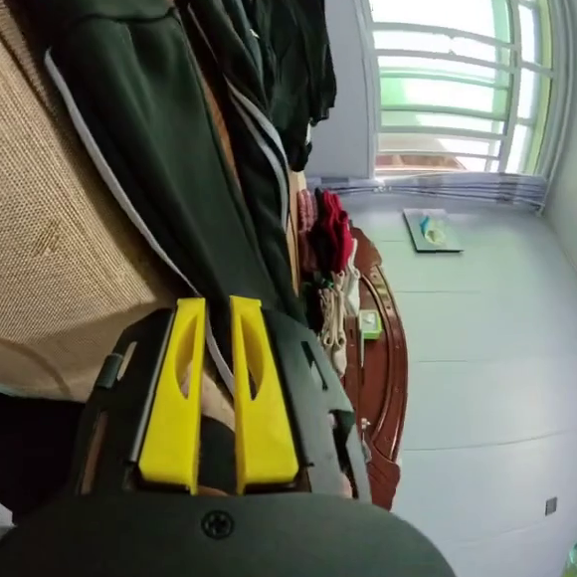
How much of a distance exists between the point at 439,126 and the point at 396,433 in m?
2.829

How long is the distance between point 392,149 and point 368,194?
1.830ft

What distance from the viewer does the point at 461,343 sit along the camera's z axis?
6.387 ft

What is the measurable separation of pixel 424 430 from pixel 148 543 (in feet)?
6.481

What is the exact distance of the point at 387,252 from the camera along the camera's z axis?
2640 mm

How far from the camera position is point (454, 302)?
2190 mm

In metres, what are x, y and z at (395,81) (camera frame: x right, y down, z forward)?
(1.095, -1.881, 2.163)

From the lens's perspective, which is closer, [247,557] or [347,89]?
[247,557]

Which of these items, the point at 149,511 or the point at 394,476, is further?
the point at 394,476

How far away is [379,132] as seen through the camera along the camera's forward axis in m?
2.507

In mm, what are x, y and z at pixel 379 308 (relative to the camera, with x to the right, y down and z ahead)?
(699, 146, 2128)

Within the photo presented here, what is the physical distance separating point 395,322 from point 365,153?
65.90 inches

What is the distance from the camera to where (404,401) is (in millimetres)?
1677

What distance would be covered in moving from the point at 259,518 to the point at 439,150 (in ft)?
11.611

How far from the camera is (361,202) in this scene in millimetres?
3102

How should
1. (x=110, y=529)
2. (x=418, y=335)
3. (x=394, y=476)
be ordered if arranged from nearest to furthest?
(x=110, y=529) < (x=394, y=476) < (x=418, y=335)

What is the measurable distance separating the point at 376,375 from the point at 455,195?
2376mm

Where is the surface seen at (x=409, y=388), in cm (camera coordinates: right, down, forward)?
(83.9, 64.3, 177.3)

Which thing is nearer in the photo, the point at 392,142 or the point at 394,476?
the point at 394,476

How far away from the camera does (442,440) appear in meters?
1.521

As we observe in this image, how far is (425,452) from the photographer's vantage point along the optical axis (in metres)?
1.485

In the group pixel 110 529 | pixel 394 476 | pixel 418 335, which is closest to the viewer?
pixel 110 529

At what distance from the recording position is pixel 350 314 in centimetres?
170.3
